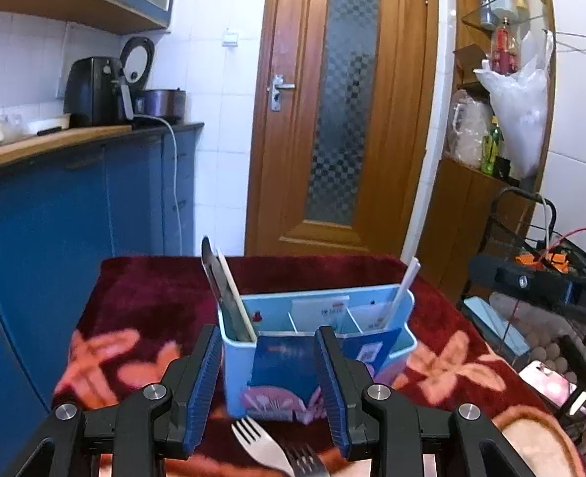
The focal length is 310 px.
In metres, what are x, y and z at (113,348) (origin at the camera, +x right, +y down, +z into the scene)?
(-0.210, 0.128, 0.300)

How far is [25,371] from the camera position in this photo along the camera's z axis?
0.452m

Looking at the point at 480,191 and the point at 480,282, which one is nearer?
the point at 480,282

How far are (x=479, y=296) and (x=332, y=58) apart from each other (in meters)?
1.212

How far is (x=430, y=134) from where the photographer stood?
4.587 ft

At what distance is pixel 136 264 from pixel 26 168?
337 millimetres

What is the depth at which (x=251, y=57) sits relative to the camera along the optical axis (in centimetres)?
130.8

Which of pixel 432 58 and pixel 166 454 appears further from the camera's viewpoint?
pixel 432 58

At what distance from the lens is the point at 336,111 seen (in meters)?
1.391

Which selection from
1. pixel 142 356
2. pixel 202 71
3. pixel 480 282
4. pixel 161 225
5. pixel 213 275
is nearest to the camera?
pixel 480 282

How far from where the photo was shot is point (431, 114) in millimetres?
1357

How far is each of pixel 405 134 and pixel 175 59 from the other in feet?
4.058

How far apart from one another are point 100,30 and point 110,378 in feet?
5.246

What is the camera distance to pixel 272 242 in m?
1.650

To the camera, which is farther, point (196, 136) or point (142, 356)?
point (196, 136)

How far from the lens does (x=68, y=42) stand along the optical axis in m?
0.853

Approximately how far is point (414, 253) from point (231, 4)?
1.637m

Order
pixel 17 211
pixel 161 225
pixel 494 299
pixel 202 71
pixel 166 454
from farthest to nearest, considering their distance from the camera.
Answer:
pixel 202 71 > pixel 161 225 > pixel 494 299 > pixel 17 211 > pixel 166 454

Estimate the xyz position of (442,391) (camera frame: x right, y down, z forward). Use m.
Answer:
(0.183, 0.180, 0.303)

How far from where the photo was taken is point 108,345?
11.82 inches

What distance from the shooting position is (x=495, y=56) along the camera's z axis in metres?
0.817

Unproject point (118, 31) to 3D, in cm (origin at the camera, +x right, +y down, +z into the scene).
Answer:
(-86.3, -108.7, 111.7)

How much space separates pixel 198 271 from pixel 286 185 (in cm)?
109.5
